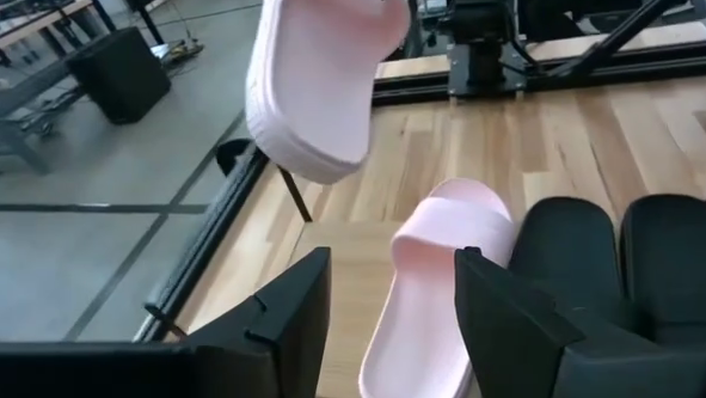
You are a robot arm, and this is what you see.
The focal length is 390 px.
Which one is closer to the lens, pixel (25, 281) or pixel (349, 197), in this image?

pixel (349, 197)

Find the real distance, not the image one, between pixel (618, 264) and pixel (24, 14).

4239 mm

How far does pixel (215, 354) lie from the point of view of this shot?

41 mm

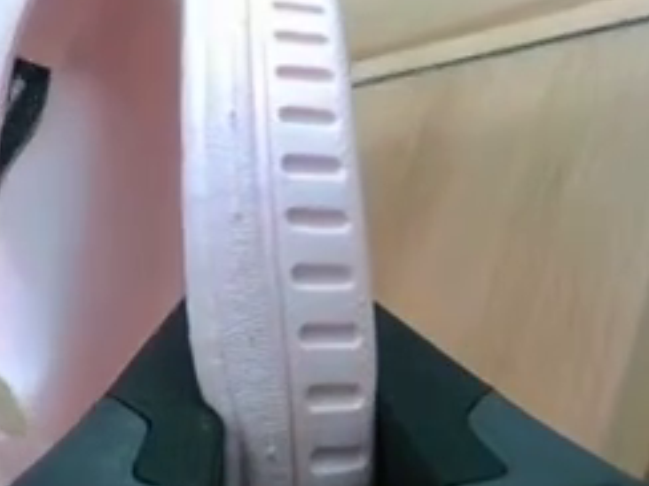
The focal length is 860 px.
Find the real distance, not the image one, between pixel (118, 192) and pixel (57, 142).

16 mm

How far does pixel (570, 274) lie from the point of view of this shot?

166 mm

